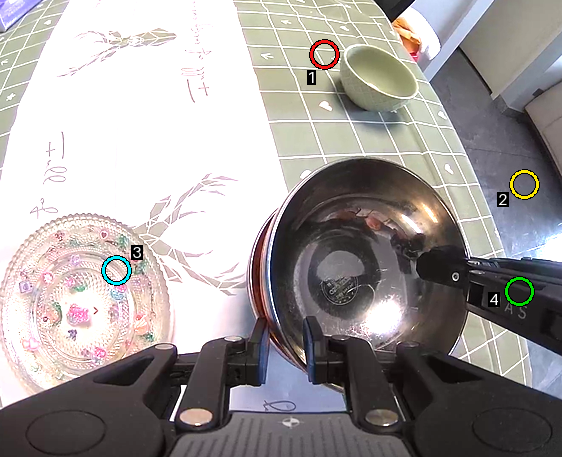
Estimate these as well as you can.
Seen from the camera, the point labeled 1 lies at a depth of 16 in.
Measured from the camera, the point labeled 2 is 64 in away.
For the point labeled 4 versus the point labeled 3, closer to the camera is the point labeled 4.
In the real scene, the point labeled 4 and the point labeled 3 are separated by 10 in, point to point.
